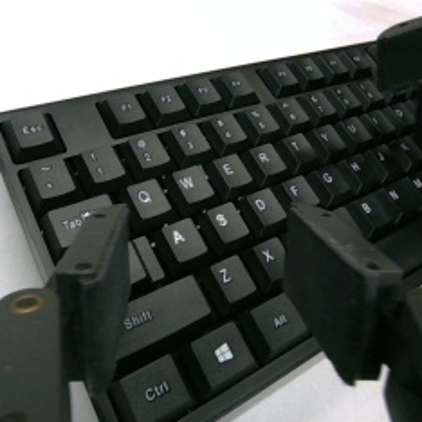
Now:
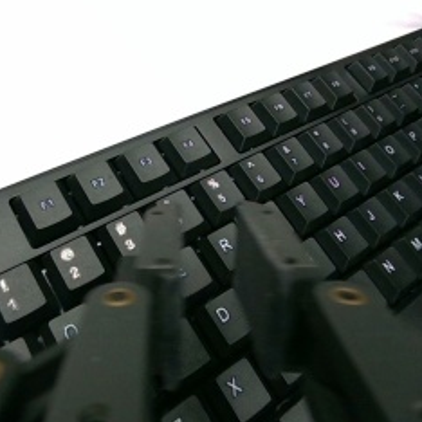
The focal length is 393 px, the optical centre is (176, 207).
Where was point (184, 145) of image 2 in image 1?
[233, 83]
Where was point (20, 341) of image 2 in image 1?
[105, 196]
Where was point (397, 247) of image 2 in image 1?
[402, 183]
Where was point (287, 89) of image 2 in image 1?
[317, 57]
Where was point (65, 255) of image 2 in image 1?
[141, 144]
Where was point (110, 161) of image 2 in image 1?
[176, 87]
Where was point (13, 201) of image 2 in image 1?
[98, 104]
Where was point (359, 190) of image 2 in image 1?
[372, 137]
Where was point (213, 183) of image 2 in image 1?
[255, 113]
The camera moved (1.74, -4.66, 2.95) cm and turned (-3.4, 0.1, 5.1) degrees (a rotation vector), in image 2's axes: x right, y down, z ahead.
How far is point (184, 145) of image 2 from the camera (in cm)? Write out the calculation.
Same point in image 1: (233, 83)
Lens distortion: small
With the camera's turn undone = (233, 83) rotated by (3.4, -0.1, -5.1) degrees = (221, 52)
Disparity in y = 52 - 145 = -93 px
Pixels from centre = 52 - 207 = -155 px
Depth = (focal length × move down - pixels from centre × move ahead) / disparity = (393 × (-4.66) - (-155) × 2.95) / (-93) = (-1831.38 - (-457.25)) / (-93) = -1374.13 / (-93) = 14.8 cm
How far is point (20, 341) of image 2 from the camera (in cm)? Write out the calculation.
Same point in image 1: (105, 196)
Lens distortion: small
With the camera's turn undone = (105, 196) rotated by (3.4, -0.1, -5.1) degrees = (102, 179)
Disparity in y = 179 - 341 = -162 px
Pixels from centre = 179 - 207 = -28 px
Depth = (focal length × move down - pixels from centre × move ahead) / disparity = (393 × (-4.66) - (-28) × 2.95) / (-162) = (-1831.38 - (-82.6)) / (-162) = -1748.78 / (-162) = 10.8 cm
